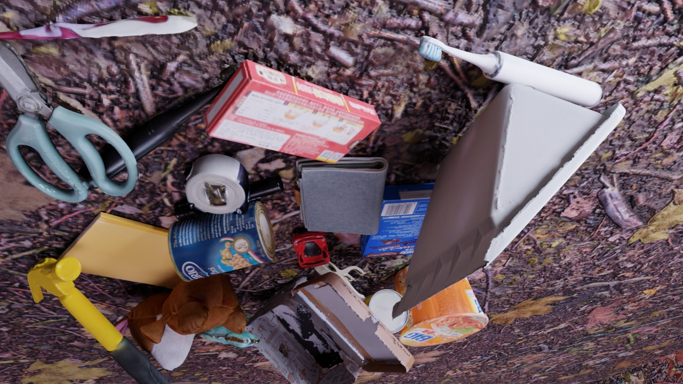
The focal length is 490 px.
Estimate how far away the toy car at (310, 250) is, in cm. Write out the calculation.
Edges: (303, 227), (303, 268)
True span across the line of sight ≈ 5.9 cm
Span in pixels = 268 - 227 = 41 px
Distance from the camera = focal length * true span / span in pixels = 490 * 5.9 / 41 = 70.5 cm
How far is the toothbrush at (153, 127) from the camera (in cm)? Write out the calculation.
Edges: (78, 173), (236, 67)
True span across the line of sight ≈ 17.6 cm
Span in pixels = sqrt((236 - 78)^2 + (173 - 67)^2) = 190 px
Distance from the camera = focal length * true span / span in pixels = 490 * 17.6 / 190 = 45.4 cm
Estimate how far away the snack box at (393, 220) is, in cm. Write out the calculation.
Edges: (433, 182), (362, 256)
True span across the line of sight ≈ 14.1 cm
Span in pixels = sqrt((433 - 362)^2 + (256 - 182)^2) = 103 px
Distance from the camera = focal length * true span / span in pixels = 490 * 14.1 / 103 = 67.1 cm
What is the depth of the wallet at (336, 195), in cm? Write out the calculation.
Edges: (296, 181), (385, 181)
True span across the line of sight ≈ 10.5 cm
Span in pixels = 385 - 296 = 89 px
Distance from the camera = focal length * true span / span in pixels = 490 * 10.5 / 89 = 57.8 cm
